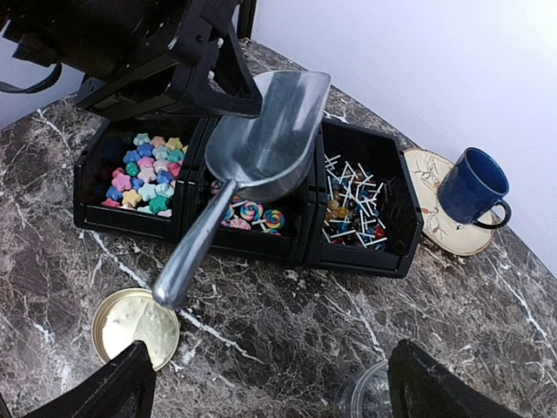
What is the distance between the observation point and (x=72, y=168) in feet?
1.12

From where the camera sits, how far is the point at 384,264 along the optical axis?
0.30m

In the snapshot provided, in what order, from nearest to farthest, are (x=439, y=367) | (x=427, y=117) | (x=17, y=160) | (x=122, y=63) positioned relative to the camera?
(x=439, y=367) < (x=122, y=63) < (x=17, y=160) < (x=427, y=117)

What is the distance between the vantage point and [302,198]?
290 mm

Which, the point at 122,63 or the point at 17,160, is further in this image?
the point at 17,160

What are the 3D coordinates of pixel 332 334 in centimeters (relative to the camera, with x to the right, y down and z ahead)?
(6.3, 12.7, 27.9)

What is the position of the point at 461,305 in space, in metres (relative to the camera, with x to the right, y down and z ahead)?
(0.250, 0.125, 0.321)

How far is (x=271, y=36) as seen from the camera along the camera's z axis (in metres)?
0.65

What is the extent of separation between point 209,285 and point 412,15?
1.752 ft

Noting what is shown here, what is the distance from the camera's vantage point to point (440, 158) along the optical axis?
45.8cm

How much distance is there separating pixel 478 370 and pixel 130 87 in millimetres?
435

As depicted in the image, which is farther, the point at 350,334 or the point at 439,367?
the point at 350,334

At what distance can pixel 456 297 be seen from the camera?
0.33 metres

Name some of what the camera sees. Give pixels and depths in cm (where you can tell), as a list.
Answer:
- clear jar (365, 396)
- gold lid (135, 326): 24.7 cm

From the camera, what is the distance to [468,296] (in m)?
0.33

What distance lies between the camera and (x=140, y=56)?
9.5 centimetres

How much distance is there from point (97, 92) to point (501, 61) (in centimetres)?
53.7

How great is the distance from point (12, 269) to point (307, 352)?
335mm
